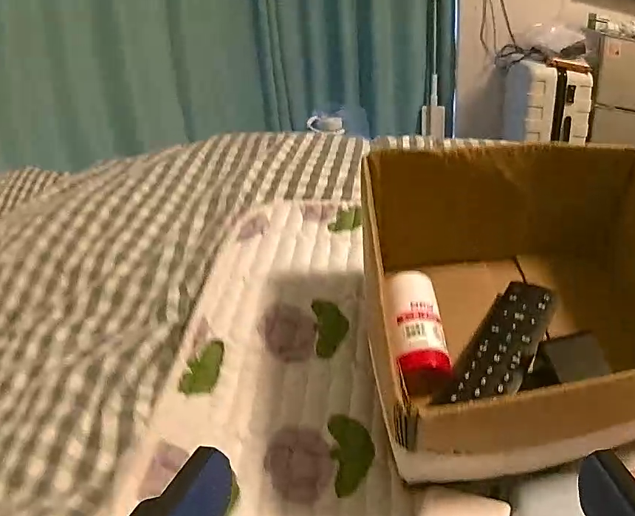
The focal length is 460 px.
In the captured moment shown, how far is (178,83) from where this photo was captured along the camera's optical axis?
1420 mm

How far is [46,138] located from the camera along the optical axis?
35.90 inches

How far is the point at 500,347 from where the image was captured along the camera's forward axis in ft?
0.896

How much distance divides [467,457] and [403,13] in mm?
2137

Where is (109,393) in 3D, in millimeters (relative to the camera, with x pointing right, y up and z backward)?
(-124, -73, -238)

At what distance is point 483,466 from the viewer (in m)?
0.195

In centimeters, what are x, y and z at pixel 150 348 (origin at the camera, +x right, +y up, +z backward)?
(-10.9, -5.4, -27.6)

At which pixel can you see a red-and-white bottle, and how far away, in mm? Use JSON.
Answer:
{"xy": [418, 331], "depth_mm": 276}

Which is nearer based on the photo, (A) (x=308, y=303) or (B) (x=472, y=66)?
(A) (x=308, y=303)

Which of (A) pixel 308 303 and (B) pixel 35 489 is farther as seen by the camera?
(A) pixel 308 303

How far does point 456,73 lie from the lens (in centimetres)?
194.8

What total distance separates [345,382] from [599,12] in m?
2.131

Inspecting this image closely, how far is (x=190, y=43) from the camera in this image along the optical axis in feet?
4.761

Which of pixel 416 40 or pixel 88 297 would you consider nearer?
pixel 88 297

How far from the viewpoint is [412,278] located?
308 mm

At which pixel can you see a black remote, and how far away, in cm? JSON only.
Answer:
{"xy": [503, 342], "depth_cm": 27.5}

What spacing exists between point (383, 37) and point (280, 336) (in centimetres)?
200.7

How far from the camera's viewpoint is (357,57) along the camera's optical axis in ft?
6.719

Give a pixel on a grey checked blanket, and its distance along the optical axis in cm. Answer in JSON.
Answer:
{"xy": [15, 302], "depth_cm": 31.3}

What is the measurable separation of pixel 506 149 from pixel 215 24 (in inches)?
65.75

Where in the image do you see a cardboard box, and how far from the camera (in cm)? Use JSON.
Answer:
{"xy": [569, 420], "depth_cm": 16.8}

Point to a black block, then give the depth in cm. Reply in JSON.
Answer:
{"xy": [577, 357], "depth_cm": 23.7}
